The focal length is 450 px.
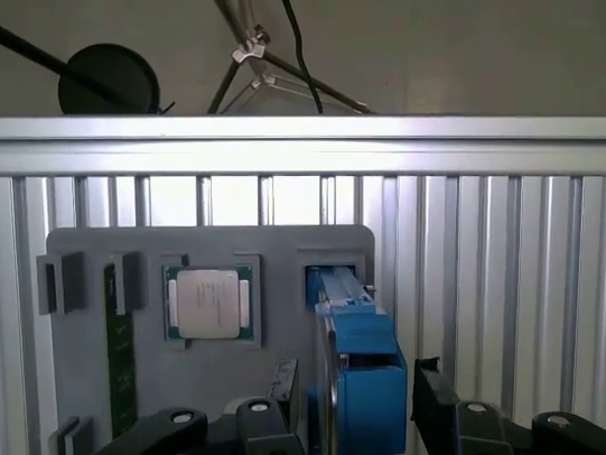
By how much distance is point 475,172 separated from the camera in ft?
0.918

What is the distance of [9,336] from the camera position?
0.289 meters

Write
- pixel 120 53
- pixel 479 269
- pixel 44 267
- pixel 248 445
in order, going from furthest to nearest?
pixel 120 53 > pixel 479 269 > pixel 44 267 > pixel 248 445

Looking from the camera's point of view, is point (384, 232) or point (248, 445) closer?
point (248, 445)

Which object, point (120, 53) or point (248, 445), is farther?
point (120, 53)

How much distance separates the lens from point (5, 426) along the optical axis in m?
0.290

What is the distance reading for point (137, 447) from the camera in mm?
92

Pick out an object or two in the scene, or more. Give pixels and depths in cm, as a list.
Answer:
- dark green memory stick (121,351): 27.0 cm
- table (521,289): 28.1 cm
- holder (276,258): 27.5 cm
- processor chip (213,304): 26.6 cm

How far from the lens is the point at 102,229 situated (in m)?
0.280

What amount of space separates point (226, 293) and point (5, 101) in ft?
3.766

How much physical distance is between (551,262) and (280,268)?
0.175m

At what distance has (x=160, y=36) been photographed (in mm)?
1090

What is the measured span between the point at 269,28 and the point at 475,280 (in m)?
0.969

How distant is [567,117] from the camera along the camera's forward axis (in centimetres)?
27.7

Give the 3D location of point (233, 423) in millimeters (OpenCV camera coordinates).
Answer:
(-18, 50, 112)

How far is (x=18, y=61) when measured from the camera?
1.114 metres

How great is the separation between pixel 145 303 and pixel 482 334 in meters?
0.215

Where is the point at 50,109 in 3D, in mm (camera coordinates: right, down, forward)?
(-618, -290, 1110)
